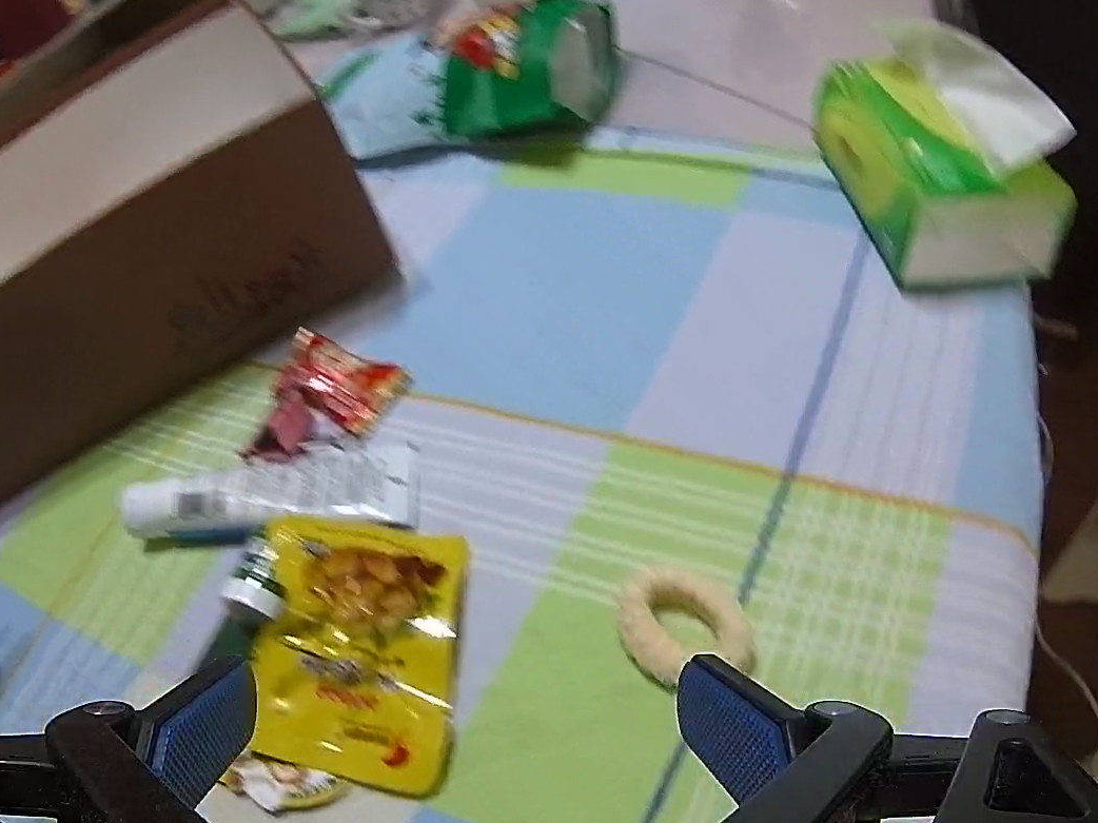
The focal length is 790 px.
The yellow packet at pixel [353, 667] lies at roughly 0.284 metres from the camera.
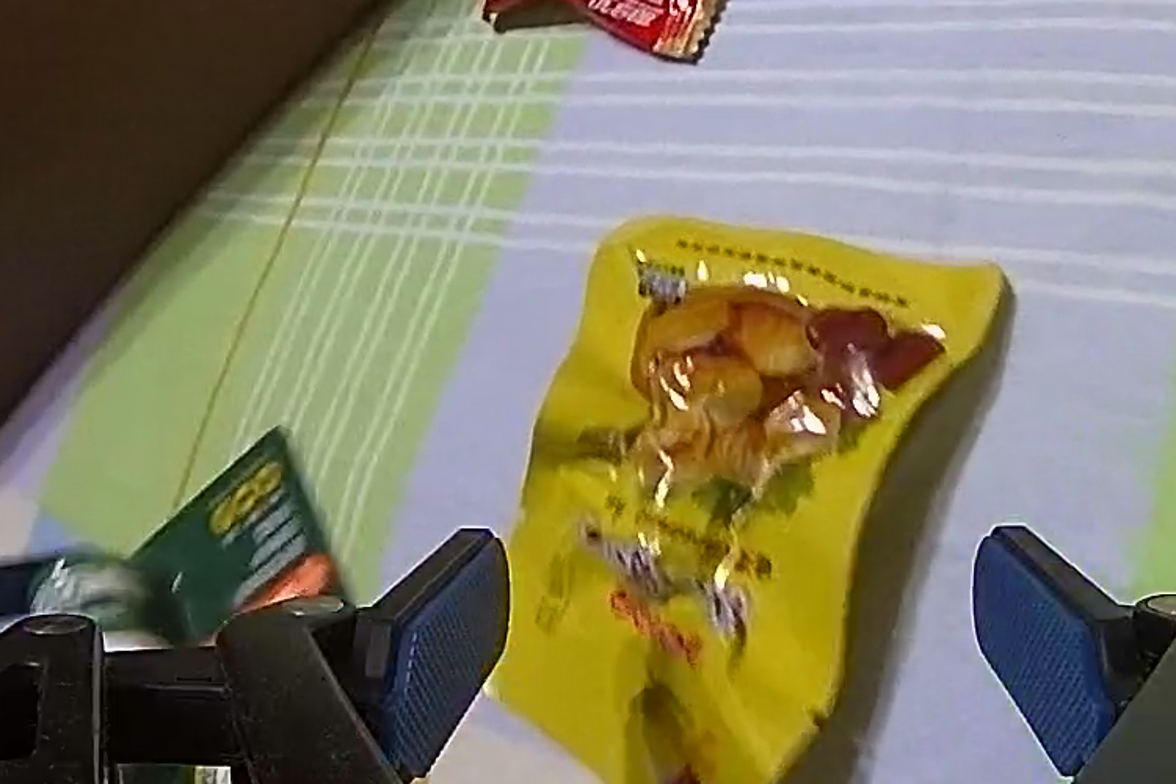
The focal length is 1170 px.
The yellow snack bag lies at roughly 0.191 metres from the camera.
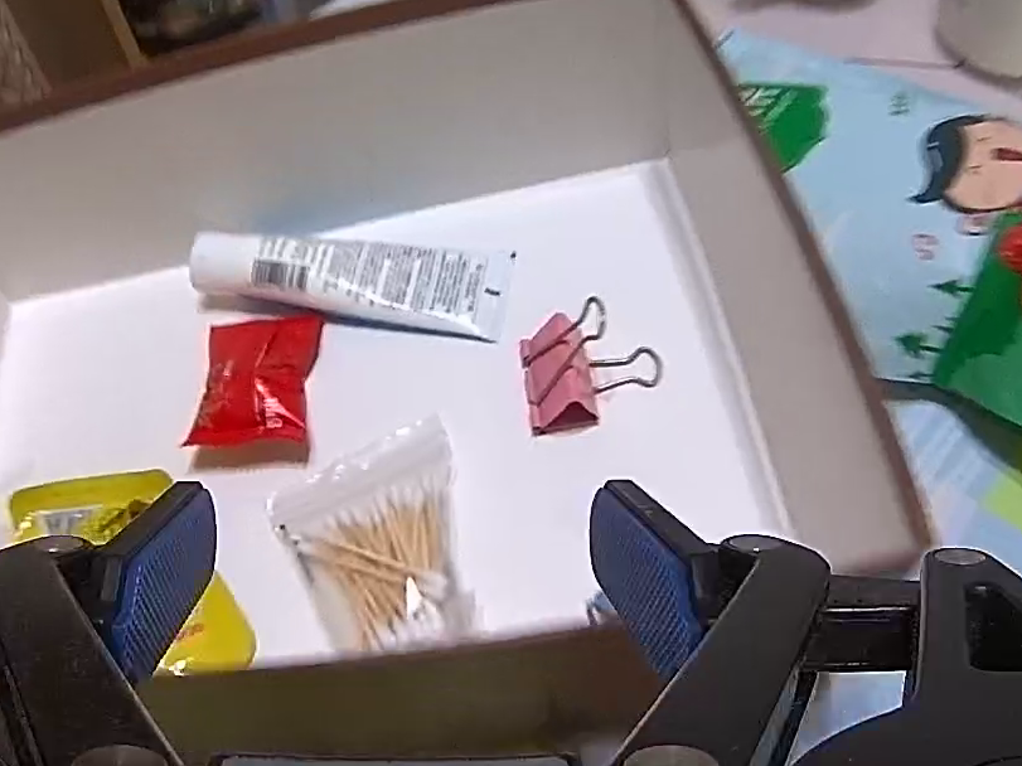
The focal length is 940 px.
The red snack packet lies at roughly 0.379 metres from the camera.
